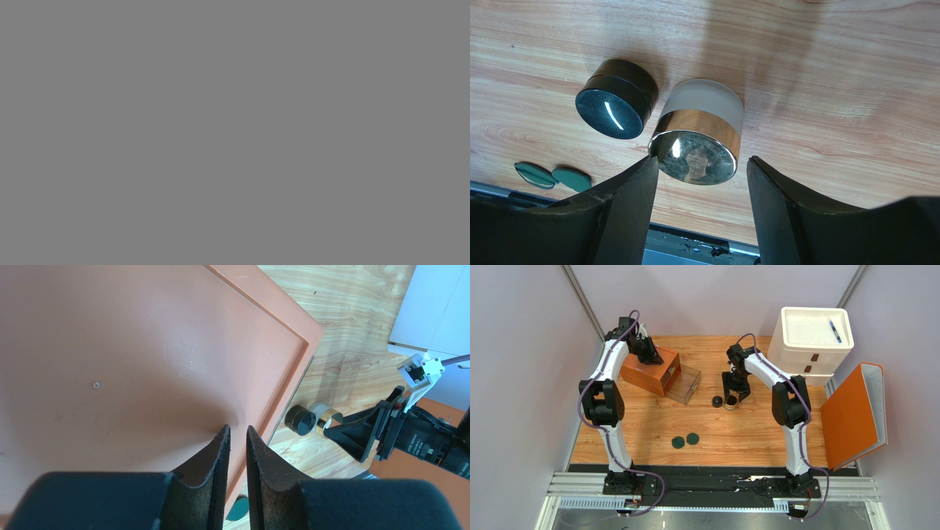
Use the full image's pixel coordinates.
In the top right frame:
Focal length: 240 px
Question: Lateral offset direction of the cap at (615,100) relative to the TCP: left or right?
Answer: left

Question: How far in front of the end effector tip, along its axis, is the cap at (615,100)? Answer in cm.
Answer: 2

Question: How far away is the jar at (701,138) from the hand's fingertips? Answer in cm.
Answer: 3

